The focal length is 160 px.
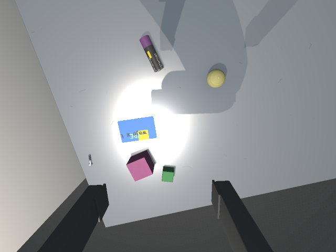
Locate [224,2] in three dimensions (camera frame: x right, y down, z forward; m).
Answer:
(0.114, -0.250, 0.326)

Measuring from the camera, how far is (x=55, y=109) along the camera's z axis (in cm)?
74.2

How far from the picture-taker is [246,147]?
39.3 cm

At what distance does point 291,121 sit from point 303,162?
4.55 inches

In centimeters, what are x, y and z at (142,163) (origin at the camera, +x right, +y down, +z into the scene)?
(-5.7, 8.1, 35.5)

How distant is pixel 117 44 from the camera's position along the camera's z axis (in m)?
0.343

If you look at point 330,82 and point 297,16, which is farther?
point 330,82

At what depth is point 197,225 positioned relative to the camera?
1502 millimetres

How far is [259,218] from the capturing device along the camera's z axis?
1486mm

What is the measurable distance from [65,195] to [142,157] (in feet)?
1.786

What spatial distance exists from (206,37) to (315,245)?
7.384 ft

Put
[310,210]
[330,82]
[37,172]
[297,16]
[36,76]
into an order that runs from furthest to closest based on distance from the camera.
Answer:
[310,210] → [36,76] → [37,172] → [330,82] → [297,16]

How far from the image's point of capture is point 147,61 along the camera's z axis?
35.1 centimetres

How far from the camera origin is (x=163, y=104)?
0.371 meters

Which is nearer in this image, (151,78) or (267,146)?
(151,78)

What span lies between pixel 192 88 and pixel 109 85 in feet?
0.612

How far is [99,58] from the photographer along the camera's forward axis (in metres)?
0.350
